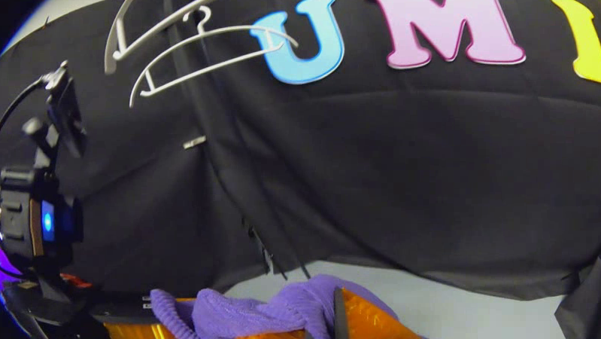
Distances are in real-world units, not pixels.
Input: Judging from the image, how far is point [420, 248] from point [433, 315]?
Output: approximately 31.2 cm
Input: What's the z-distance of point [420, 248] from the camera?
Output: approximately 70.2 cm
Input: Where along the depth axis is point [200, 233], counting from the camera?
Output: approximately 103.9 cm
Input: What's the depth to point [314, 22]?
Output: approximately 54.5 cm
